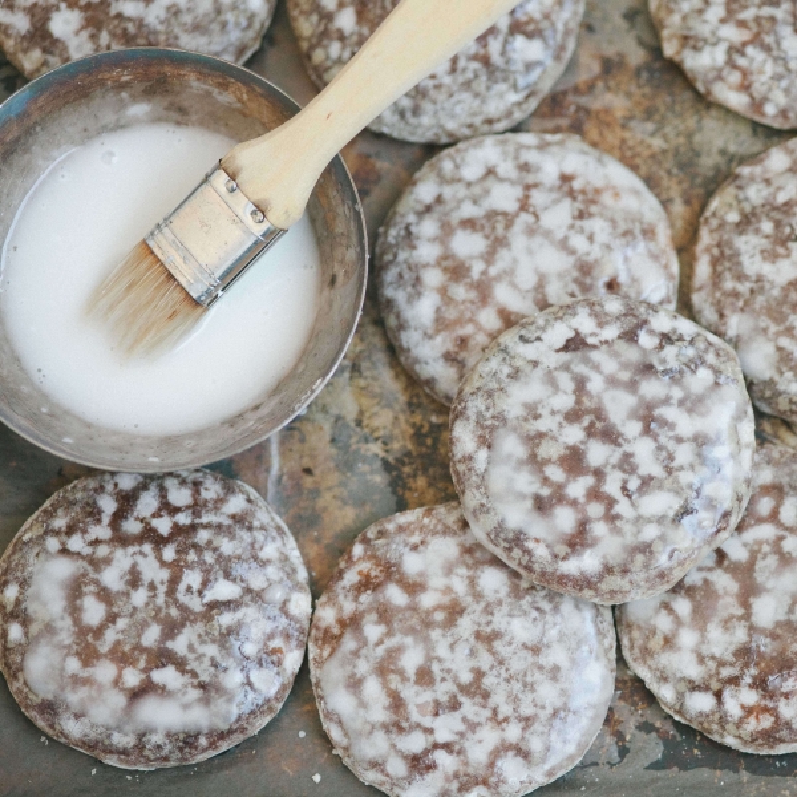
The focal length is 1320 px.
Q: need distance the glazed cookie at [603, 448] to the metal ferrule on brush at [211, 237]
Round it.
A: Approx. 5 inches.
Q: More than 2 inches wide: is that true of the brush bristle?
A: Nope.
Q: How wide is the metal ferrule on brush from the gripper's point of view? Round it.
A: Approx. 1 inch.
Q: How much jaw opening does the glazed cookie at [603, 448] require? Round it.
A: Approx. 3 inches.
